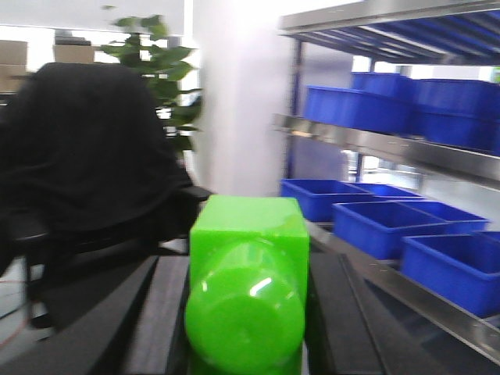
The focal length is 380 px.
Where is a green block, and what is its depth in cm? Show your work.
Location: (248, 234)
Edges: (189, 282), (306, 289)
Span in pixels = sqrt((306 - 189)^2 + (289 - 282)^2) = 117 px
Physical span: about 2.8 cm
Distance from the camera = focal length * physical span / span in pixels = 380 * 2.8 / 117 = 9.1 cm
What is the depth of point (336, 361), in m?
0.069
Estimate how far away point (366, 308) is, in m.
0.083
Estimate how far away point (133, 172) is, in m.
1.504
